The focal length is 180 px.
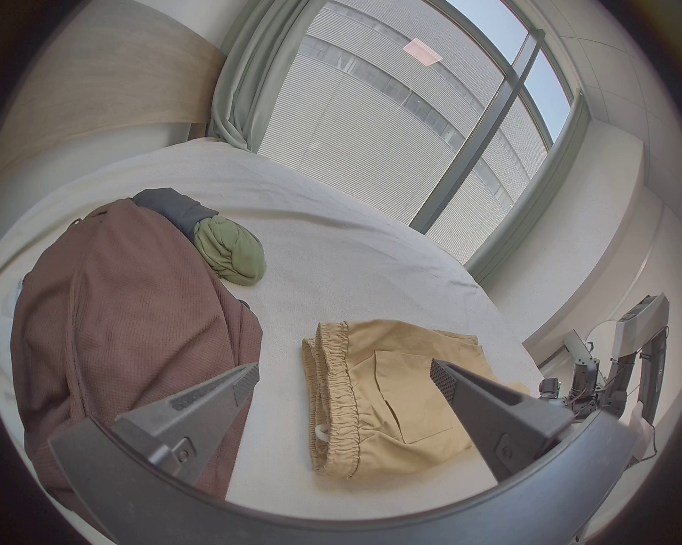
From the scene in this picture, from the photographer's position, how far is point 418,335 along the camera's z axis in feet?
0.925

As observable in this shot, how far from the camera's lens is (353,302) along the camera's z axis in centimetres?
33.3

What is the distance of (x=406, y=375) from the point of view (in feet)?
0.769

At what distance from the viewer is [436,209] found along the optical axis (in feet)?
4.154

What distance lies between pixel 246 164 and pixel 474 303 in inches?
45.64

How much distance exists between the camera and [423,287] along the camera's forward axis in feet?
1.775

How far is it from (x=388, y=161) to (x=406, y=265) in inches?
35.28

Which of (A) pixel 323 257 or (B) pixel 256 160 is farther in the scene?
(B) pixel 256 160

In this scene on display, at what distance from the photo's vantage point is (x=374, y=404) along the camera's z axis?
161 millimetres

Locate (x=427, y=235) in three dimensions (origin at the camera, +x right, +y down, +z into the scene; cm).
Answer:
(70.8, -30.6, 140.8)

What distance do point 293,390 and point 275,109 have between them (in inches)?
50.32

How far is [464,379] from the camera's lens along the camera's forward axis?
0.062m

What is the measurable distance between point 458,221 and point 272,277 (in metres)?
1.608

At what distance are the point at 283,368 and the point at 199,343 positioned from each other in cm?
9.5

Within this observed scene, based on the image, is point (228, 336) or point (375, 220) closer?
point (228, 336)

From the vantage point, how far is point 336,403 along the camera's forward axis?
143 mm

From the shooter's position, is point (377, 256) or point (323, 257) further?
point (377, 256)

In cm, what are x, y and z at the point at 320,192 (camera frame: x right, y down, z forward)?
(-9.3, -37.0, 79.9)

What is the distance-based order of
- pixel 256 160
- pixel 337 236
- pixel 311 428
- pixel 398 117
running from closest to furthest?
pixel 311 428, pixel 337 236, pixel 256 160, pixel 398 117

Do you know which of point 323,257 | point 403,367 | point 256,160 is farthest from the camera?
point 256,160

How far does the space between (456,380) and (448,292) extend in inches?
26.14

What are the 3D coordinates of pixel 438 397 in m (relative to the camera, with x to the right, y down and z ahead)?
(0.139, 0.178, 0.211)

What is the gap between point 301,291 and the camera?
292 mm
